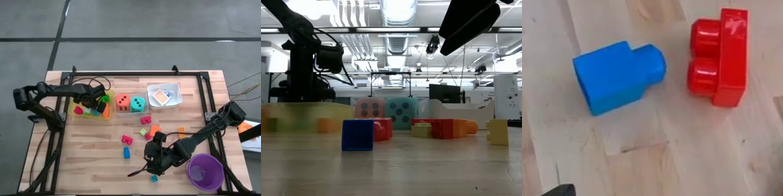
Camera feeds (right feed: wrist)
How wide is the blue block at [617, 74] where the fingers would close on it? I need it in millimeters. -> 40 mm, roughly.
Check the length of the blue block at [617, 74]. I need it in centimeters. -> I'd guess 5.9 cm.
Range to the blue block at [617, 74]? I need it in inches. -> Around 8.5 in.
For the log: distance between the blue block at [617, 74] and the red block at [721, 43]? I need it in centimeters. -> Just about 7.4 cm.
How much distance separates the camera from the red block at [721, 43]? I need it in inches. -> About 9.1 in from the camera.
